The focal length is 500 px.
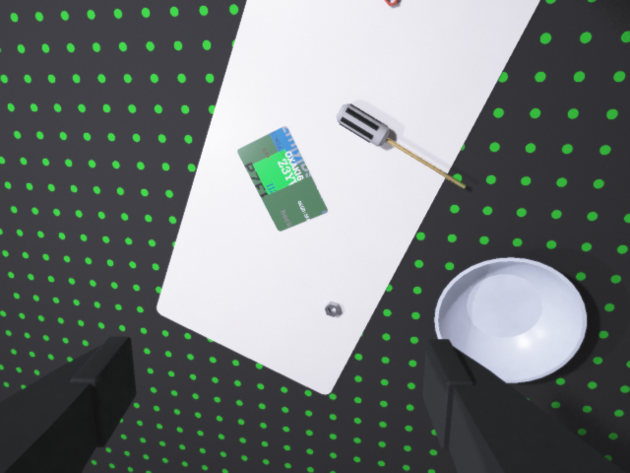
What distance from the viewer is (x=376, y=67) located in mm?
401

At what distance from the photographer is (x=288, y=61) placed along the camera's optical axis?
415mm

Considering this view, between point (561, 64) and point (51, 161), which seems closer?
point (561, 64)

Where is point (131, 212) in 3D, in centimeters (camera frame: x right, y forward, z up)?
(-18.6, 50.6, 2.4)

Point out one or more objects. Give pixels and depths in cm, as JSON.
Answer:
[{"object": "screwdriver", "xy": [378, 134], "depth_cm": 40.2}, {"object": "nut", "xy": [335, 306], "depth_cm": 48.1}, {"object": "bowl", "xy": [513, 317], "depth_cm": 44.7}, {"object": "card", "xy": [282, 179], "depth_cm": 45.3}]

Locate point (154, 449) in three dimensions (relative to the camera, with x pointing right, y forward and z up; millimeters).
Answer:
(-202, 626, -267)

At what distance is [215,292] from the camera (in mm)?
516

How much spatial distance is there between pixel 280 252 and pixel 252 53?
18.1cm

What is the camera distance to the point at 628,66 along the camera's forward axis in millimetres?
362

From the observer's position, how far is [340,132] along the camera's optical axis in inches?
16.78

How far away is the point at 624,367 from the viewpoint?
444mm

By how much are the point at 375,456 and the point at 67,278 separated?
0.395m

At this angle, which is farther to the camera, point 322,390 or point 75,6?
point 322,390

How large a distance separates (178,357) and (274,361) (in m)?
0.114

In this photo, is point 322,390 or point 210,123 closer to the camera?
point 210,123

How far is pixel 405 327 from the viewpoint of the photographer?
0.481 meters

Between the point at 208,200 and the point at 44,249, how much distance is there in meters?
0.214

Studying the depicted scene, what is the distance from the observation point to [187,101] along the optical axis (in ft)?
1.475
